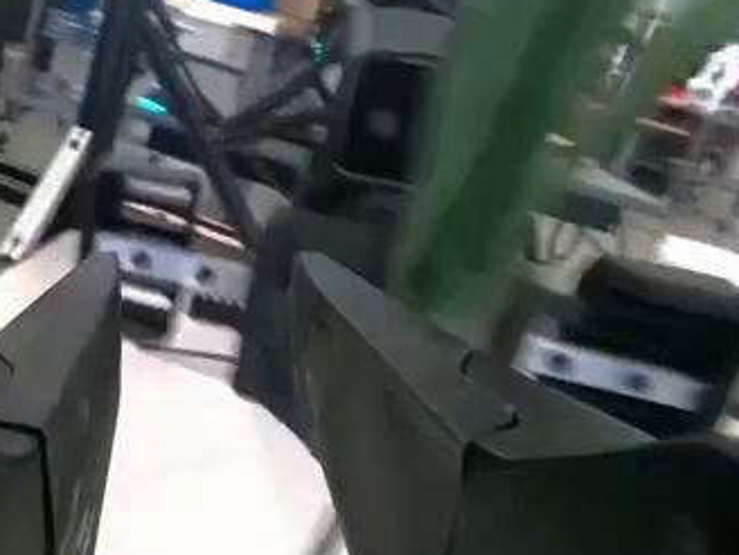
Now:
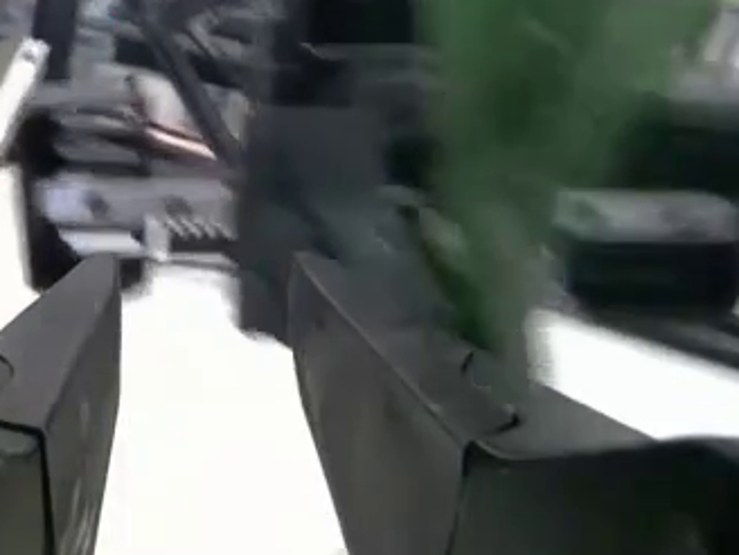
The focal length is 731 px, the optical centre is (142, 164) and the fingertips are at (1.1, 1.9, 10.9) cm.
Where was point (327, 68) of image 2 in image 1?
[352, 187]
